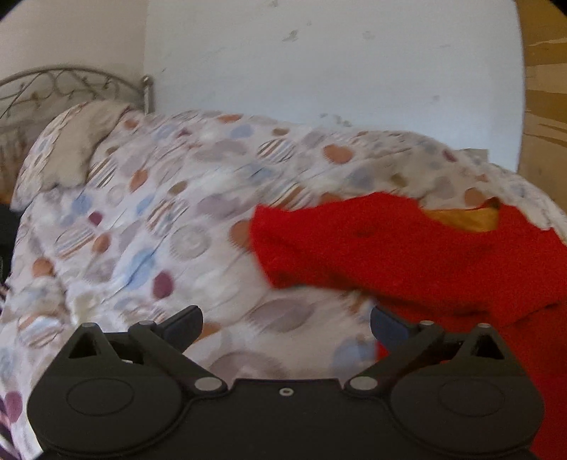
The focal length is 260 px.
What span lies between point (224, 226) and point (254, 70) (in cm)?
128.0

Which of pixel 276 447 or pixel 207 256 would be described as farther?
pixel 207 256

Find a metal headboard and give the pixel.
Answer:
(71, 81)

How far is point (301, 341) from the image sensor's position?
0.207 meters

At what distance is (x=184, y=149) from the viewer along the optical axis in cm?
47.7

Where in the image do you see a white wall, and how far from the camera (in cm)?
(319, 64), 114.0 cm

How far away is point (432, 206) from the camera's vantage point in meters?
0.429

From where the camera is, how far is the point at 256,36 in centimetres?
111.8

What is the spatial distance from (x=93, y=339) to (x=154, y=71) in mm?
1858

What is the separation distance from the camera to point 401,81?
1.085 metres

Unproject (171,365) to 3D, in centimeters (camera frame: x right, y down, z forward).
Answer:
(-3.4, 3.6, 6.7)

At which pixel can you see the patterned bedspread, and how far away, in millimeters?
(160, 219), 351 millimeters

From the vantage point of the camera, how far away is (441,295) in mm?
214

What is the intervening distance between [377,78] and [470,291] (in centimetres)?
130.0

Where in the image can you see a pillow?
(71, 149)

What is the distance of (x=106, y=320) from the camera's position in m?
0.260

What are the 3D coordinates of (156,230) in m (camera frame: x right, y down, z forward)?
(-0.183, -0.019, 0.341)

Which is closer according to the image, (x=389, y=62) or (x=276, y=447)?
(x=276, y=447)

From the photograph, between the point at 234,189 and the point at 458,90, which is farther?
the point at 458,90

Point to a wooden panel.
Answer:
(546, 106)

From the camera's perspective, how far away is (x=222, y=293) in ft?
0.872

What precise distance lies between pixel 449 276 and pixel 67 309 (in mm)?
479
